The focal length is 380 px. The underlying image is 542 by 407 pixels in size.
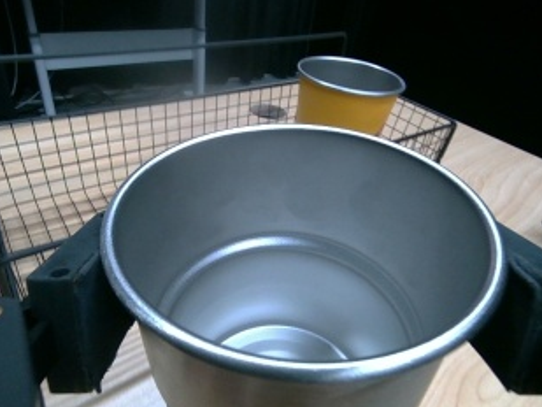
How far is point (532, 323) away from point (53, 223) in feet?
1.002

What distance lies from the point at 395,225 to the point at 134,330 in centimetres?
18.4

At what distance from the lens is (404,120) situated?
54.3 centimetres

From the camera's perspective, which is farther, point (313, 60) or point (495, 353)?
point (313, 60)

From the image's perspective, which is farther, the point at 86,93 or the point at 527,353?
the point at 86,93

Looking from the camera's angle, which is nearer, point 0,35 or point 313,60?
point 313,60

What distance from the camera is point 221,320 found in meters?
0.125

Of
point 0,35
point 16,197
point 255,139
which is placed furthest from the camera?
point 0,35

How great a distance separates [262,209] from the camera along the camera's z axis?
11.4 cm

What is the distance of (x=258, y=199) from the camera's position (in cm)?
11.1

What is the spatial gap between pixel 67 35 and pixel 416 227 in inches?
71.25

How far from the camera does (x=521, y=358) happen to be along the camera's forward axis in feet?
0.225

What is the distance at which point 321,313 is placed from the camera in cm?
13.2

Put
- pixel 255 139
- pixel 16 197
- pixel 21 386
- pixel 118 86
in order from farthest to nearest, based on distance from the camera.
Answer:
pixel 118 86 → pixel 16 197 → pixel 255 139 → pixel 21 386

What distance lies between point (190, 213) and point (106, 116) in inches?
15.75

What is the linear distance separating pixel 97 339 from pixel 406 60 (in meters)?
1.383

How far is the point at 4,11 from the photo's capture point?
1.535 m

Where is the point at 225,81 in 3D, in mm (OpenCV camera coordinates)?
(-288, -763, 2368)

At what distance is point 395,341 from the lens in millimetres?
102

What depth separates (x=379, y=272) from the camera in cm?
10.8

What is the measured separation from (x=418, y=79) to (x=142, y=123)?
1066 mm

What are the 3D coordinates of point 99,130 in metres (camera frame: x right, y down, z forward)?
(-0.191, -0.081, 0.412)

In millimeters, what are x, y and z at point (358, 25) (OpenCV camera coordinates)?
(306, -626, 1353)
